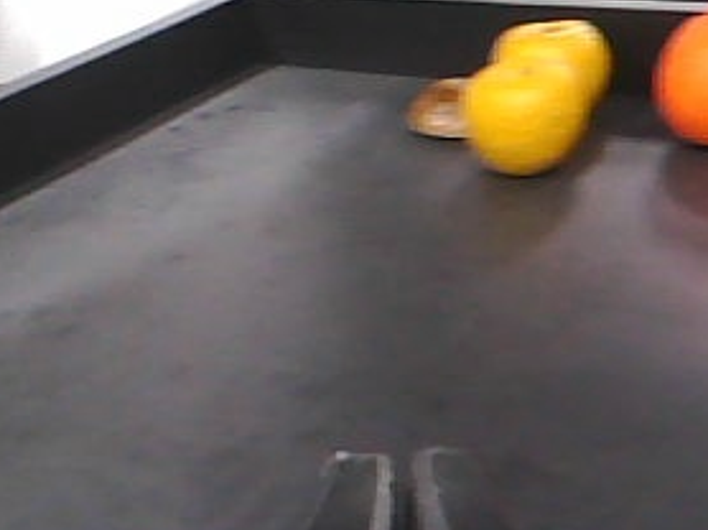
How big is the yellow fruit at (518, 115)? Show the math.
Real size ≈ 8.5 cm
Endpoints: (464, 115), (587, 115)
Size in the image = 587 − 464 = 123 px
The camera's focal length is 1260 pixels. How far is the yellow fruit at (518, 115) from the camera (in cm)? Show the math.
Distance = focal length × real size / size in the image = 1260 × 8.5 / 123 = 87.1 cm
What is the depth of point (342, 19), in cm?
111.1
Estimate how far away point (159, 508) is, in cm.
57.4
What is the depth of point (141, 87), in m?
1.055
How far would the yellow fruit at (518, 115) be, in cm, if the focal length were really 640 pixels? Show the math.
Distance = focal length × real size / size in the image = 640 × 8.5 / 123 = 44.2 cm
